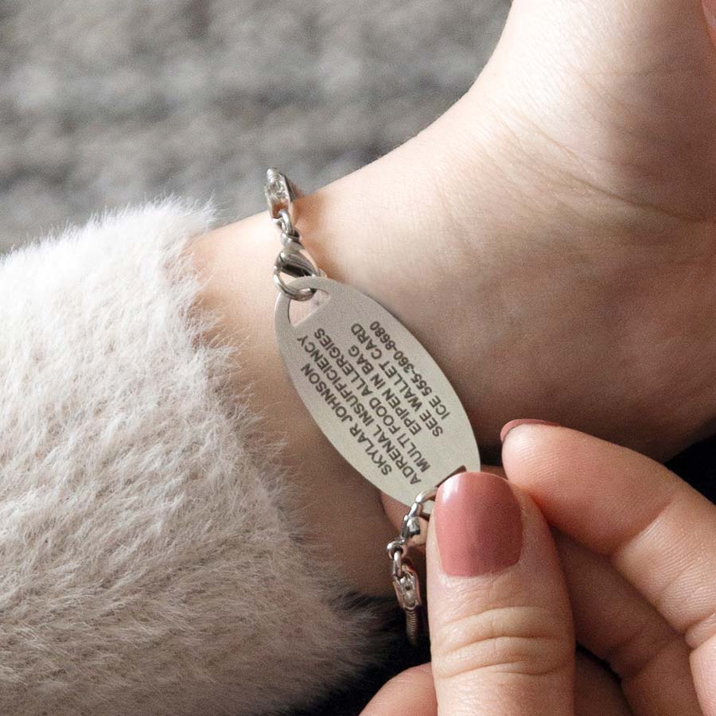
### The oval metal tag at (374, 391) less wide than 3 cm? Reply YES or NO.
YES

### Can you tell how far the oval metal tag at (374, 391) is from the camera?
18.5 cm

